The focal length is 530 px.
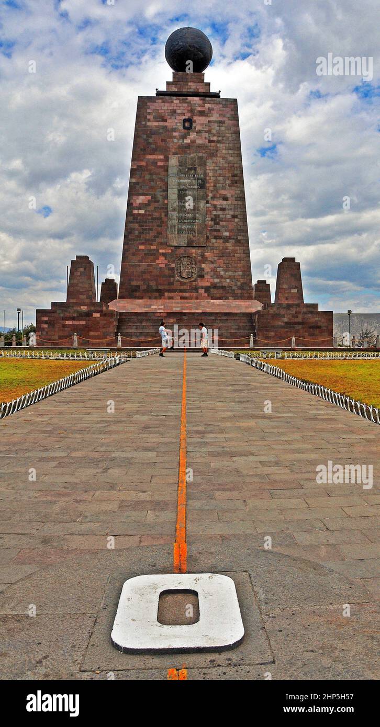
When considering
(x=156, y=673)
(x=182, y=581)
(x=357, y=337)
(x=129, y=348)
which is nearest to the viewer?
(x=156, y=673)

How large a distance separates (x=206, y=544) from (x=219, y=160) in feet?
115

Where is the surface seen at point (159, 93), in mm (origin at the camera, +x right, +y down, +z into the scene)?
(-2079, -18324, 35844)

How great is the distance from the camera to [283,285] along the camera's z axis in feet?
123

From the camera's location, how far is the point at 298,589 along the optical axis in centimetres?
310

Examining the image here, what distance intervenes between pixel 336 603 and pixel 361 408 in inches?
259

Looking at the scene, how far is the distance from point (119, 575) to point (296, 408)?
691 centimetres

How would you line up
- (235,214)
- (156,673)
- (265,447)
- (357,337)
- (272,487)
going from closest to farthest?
(156,673)
(272,487)
(265,447)
(235,214)
(357,337)

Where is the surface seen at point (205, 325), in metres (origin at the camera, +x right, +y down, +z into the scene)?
(0.98, -2.33, 32.47)

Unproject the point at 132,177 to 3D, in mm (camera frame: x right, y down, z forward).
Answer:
(-3866, -12474, 35281)

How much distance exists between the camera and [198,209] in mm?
35000

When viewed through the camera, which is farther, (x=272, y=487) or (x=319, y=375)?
(x=319, y=375)

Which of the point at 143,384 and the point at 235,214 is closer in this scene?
the point at 143,384

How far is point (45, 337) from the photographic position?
104 feet

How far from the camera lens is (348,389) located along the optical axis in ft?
36.9

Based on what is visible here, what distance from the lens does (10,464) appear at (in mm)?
5984

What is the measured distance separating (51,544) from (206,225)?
3304 centimetres

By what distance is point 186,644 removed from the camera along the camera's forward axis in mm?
2482

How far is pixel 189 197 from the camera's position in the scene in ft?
115

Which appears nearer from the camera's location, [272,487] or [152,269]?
[272,487]

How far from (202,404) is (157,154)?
29.0 meters

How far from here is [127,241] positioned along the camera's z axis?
34.7 m
